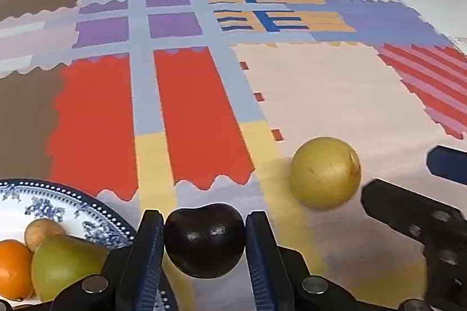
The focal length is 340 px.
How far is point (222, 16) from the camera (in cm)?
42.6
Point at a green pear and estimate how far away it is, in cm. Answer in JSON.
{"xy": [63, 266], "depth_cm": 14.7}
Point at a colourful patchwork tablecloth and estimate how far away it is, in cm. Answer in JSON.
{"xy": [320, 90], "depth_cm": 32.7}
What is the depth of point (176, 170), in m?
0.251
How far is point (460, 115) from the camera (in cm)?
31.7
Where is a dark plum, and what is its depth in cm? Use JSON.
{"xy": [204, 239], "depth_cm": 11.3}
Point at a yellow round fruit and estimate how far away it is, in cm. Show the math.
Location: (324, 172)
Edge pixels: (320, 210), (330, 137)
Apparent span = sqrt((330 - 320)**2 + (210 - 137)**2) = 74 px
Actual span ~ 4.9 cm
Distance = focal length * actual span / apparent span = 340 * 4.9 / 74 = 22.5 cm
